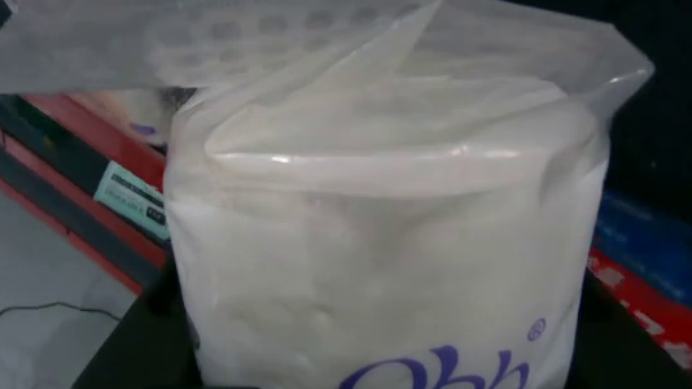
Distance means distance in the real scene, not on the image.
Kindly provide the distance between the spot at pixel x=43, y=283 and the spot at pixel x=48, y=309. 8.2 centimetres
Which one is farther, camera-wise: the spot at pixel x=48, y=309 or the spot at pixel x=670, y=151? The spot at pixel x=48, y=309
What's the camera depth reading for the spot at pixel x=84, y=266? 124.0 centimetres
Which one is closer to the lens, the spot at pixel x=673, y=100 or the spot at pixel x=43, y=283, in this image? The spot at pixel x=673, y=100
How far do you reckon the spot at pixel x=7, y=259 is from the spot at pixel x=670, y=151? 157.0 centimetres
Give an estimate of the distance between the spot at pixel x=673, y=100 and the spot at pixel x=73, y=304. 139.2 centimetres
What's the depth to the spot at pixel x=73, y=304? 119.5 centimetres
